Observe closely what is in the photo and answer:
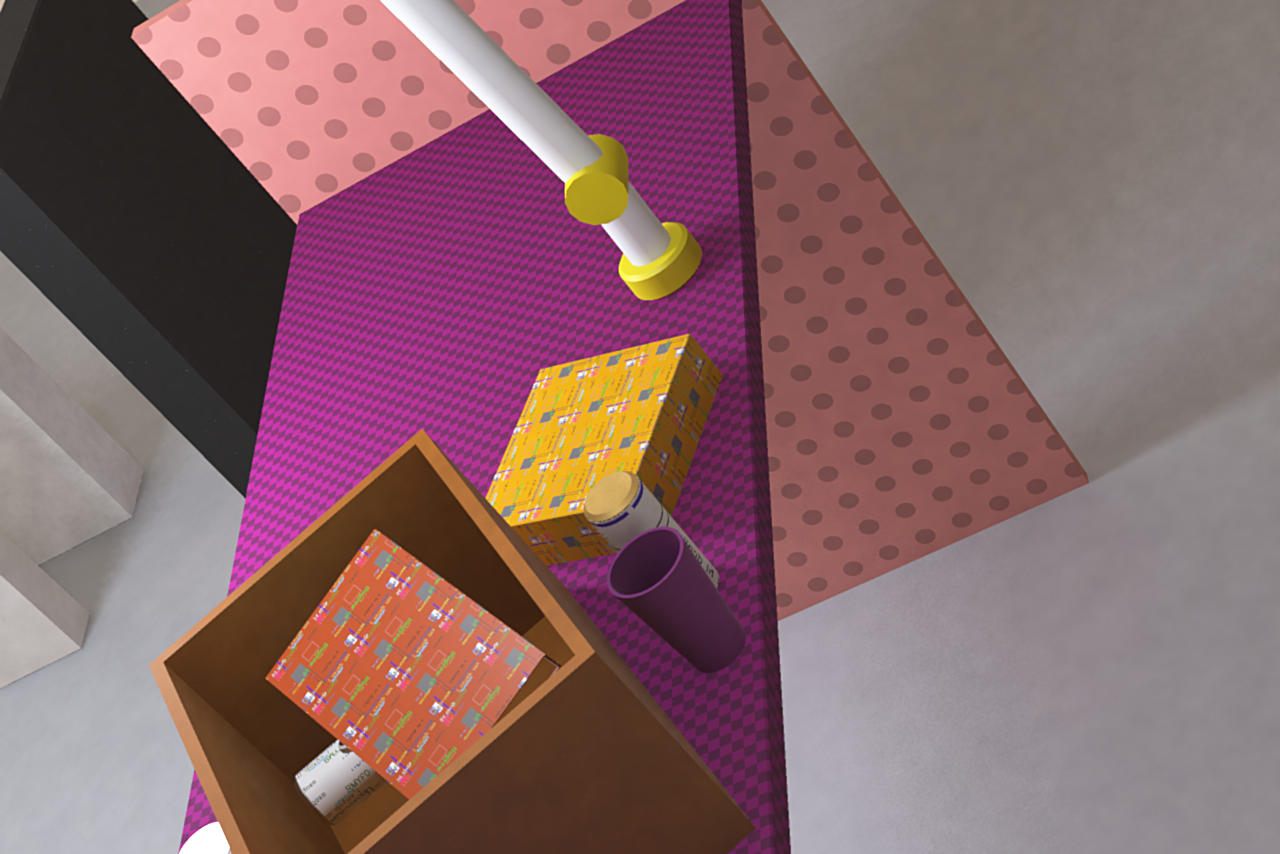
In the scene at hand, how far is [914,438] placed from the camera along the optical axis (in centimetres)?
323.0

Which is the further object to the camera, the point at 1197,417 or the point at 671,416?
the point at 1197,417

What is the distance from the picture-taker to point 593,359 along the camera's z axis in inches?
89.96

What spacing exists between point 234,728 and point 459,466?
0.426 meters

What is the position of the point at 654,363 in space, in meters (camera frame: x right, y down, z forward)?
(0.013, -0.058, 2.223)

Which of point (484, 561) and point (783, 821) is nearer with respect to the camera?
point (783, 821)

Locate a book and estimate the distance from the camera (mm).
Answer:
(406,666), 1856 mm

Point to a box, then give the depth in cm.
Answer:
(600, 437), 219.0 cm

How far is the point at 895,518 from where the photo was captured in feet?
10.896

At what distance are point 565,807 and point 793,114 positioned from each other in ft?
4.400

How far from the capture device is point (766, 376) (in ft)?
10.379

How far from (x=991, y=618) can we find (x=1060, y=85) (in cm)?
111.5

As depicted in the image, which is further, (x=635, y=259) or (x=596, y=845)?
(x=635, y=259)

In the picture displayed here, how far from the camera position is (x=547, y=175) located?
271.0 centimetres

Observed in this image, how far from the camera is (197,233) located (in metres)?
3.470

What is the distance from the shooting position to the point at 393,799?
209.7 cm

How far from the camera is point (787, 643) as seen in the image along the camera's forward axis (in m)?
3.403

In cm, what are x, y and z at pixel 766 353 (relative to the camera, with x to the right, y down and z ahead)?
(16.2, -9.4, 313.9)

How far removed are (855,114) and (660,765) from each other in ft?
8.592
